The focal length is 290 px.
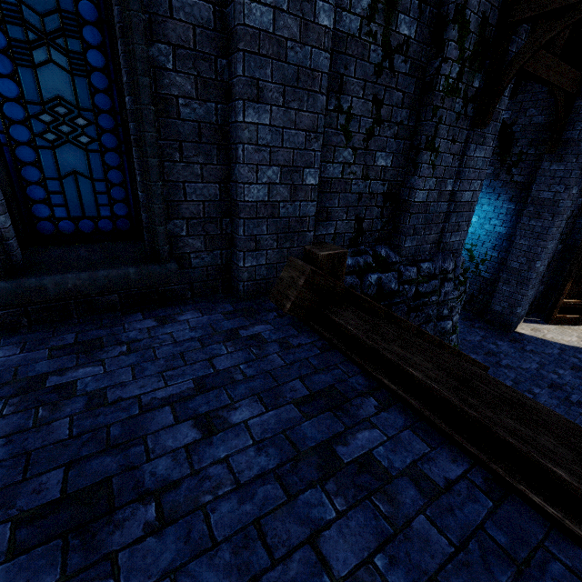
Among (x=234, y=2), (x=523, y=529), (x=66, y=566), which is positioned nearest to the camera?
(x=66, y=566)

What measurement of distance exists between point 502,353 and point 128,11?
10276 mm

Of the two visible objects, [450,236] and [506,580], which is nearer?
[506,580]

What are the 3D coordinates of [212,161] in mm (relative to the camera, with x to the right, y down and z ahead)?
(-833, -1372, 3080)

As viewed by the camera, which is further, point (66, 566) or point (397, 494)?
point (397, 494)

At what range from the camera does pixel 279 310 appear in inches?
133

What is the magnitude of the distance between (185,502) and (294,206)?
2.95 metres

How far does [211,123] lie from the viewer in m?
2.94

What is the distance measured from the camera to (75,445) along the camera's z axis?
168 cm

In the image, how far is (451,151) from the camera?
462 cm

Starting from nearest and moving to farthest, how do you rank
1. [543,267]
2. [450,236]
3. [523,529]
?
[523,529]
[450,236]
[543,267]

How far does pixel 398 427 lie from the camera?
1.94 metres

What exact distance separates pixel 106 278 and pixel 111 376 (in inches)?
37.9

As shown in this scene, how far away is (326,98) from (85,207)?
2.99 m

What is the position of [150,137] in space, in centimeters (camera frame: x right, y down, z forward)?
(-121, -131, 250)

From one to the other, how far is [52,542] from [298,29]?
406 centimetres

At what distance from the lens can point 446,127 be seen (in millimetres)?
4352

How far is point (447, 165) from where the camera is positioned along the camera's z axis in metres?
4.70

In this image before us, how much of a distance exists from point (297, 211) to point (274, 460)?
2694 mm

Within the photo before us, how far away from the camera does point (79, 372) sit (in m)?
2.23

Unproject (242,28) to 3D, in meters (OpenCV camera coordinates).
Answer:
(-0.43, -2.30, 2.55)

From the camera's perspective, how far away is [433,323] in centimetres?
562
